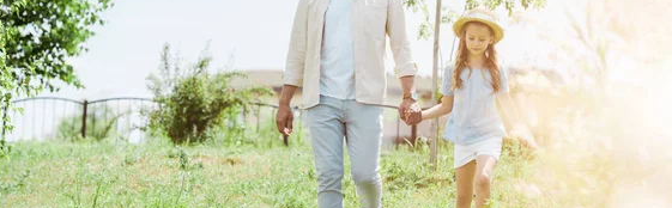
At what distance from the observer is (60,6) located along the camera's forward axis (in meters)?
12.0

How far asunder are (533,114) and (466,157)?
4.85 ft

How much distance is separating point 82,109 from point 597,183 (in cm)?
1719

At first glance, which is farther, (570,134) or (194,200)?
(194,200)

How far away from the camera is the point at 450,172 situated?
26.3ft

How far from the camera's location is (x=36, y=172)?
9.30m

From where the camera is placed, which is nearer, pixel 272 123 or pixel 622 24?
pixel 622 24

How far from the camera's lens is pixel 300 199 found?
19.5ft

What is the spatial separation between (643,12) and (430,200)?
454cm

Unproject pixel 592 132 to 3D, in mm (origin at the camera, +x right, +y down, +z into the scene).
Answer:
(773, 85, 2239)

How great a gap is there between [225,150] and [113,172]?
2990 millimetres

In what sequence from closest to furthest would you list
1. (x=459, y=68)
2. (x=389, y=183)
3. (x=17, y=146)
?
1. (x=459, y=68)
2. (x=389, y=183)
3. (x=17, y=146)

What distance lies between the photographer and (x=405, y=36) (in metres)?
3.85

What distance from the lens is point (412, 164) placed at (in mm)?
8615

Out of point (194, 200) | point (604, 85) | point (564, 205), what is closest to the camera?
point (604, 85)

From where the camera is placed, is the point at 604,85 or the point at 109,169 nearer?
the point at 604,85

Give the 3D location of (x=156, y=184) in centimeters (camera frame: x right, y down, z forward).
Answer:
(-160, 72, 660)

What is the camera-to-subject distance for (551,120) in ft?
7.69

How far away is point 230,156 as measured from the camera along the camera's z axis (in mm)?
10000

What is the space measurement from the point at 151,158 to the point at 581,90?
7.94 m

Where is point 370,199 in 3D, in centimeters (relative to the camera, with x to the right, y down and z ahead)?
(18, 49, 381)

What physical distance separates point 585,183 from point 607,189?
106 millimetres

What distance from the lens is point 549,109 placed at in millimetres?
2404
